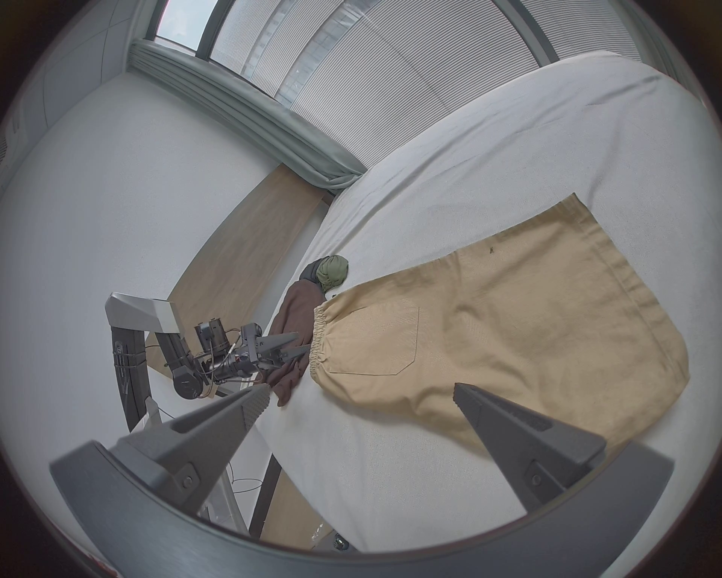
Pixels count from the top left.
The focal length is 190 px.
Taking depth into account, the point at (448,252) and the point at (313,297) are three hundred ninety-two millimetres apart.
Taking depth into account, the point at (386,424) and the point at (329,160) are one thousand four hundred two millimetres apart.
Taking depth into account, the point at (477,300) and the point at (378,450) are two hundred twenty-nine millimetres apart.
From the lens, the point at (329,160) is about one thousand one hundred forty-four millimetres away.
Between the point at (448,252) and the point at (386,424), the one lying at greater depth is the point at (448,252).
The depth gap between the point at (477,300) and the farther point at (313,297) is three hundred thirty-seven millimetres.
